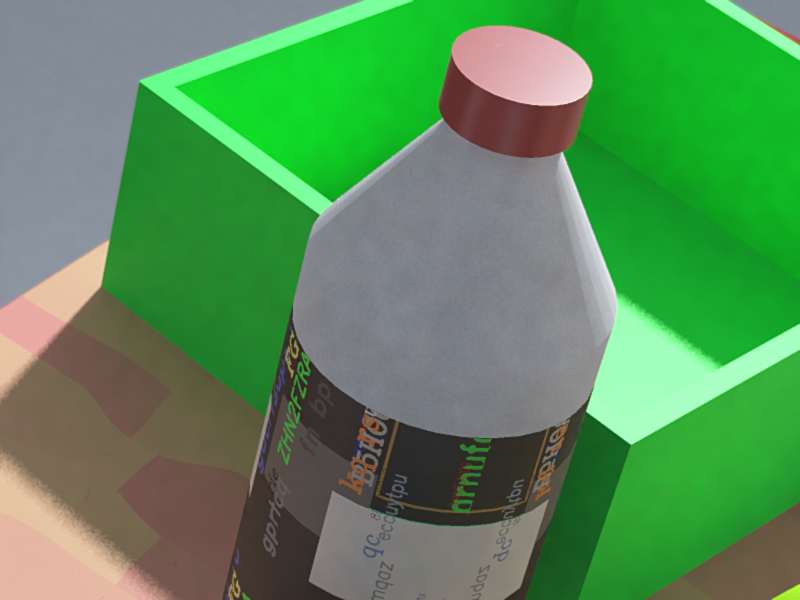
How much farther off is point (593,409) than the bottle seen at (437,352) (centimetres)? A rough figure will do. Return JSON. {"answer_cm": 9}
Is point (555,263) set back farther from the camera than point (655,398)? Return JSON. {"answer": false}
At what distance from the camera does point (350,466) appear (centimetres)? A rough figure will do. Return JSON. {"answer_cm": 60}
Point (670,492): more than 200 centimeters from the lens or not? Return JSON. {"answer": false}
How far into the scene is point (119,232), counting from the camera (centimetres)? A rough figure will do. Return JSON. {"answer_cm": 77}
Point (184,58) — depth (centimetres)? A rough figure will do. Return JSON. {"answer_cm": 269}
